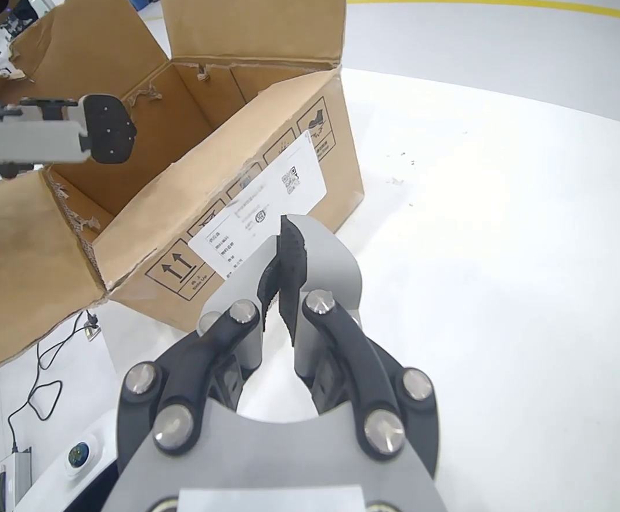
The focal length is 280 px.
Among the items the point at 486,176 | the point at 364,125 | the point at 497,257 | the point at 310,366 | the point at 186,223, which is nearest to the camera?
the point at 310,366

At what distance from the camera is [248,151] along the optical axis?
0.190 meters

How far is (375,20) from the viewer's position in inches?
69.55

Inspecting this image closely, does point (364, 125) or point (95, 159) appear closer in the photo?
point (95, 159)

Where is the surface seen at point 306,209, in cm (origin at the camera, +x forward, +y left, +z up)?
(25.8, 0.5, 4.3)

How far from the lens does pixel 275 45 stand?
238mm

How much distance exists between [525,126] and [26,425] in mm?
1794

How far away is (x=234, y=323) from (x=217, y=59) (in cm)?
32.9

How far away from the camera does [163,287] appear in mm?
187

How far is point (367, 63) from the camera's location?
154.2cm

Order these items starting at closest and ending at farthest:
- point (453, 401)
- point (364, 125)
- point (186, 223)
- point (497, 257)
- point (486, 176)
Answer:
point (186, 223) < point (453, 401) < point (497, 257) < point (486, 176) < point (364, 125)

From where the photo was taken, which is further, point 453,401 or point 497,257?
point 497,257

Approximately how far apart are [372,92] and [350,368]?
0.463 m

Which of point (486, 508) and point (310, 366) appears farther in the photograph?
point (486, 508)

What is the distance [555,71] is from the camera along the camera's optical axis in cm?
114.1

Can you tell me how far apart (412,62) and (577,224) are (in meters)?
1.577

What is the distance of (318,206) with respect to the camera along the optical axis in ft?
0.887

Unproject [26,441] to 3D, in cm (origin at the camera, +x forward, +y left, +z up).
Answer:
(97.1, 113.1, -75.5)

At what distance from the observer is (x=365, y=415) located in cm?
6.3

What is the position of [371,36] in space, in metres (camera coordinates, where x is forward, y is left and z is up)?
(1.678, -0.392, 1.396)

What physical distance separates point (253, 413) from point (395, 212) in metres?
0.251

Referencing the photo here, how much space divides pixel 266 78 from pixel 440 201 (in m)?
0.225

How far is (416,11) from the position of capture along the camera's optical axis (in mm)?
1687
